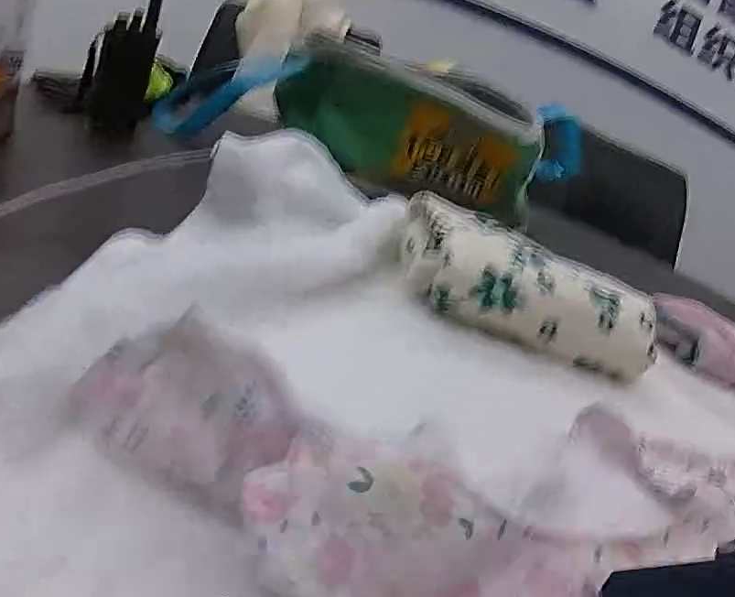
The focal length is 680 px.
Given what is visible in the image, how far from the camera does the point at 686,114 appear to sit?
2.586 m

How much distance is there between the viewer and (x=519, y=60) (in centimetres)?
251.0

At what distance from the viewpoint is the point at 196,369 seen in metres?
0.214

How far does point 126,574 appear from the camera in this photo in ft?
0.535

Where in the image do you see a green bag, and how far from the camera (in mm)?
[416,128], 712 mm

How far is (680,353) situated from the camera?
0.567m

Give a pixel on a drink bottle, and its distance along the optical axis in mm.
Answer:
[0,41], 504 mm

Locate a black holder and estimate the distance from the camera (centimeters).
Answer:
(124,69), 65.4 centimeters

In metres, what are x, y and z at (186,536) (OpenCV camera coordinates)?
(-0.053, 0.069, 0.185)

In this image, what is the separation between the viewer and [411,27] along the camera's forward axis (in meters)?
2.457

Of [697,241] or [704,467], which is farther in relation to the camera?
[697,241]

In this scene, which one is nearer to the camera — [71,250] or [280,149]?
[71,250]

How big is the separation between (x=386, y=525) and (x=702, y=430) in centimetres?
34.9

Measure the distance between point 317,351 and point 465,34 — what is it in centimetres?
242.3

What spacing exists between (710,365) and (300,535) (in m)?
0.498

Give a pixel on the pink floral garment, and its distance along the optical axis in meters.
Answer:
[362,517], 0.176 meters

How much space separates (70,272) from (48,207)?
0.341ft

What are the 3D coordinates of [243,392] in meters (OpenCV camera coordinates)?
(-0.039, 0.029, 0.211)

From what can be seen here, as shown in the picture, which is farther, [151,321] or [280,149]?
[280,149]

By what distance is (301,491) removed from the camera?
0.586ft

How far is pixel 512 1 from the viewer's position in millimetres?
2422
